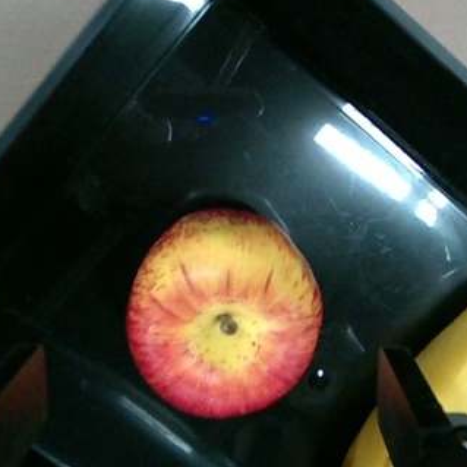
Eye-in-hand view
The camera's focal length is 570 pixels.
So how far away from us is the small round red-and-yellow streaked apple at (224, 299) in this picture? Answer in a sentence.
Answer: The small round red-and-yellow streaked apple at (224, 299) lies at roughly 19.2 cm from the camera.
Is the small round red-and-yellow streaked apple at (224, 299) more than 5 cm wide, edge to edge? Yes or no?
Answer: yes
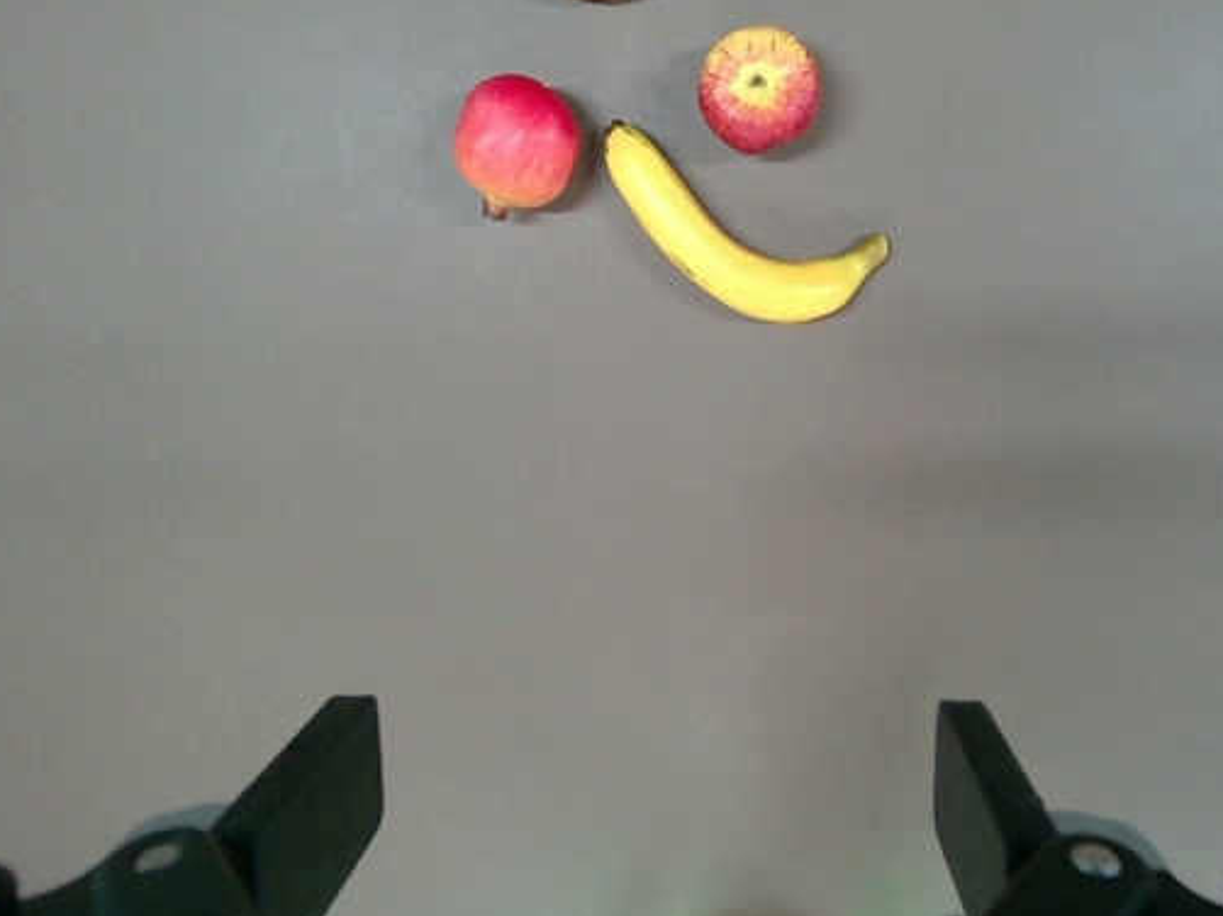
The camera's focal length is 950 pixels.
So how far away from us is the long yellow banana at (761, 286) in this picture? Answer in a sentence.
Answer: The long yellow banana at (761, 286) lies at roughly 59.3 cm from the camera.
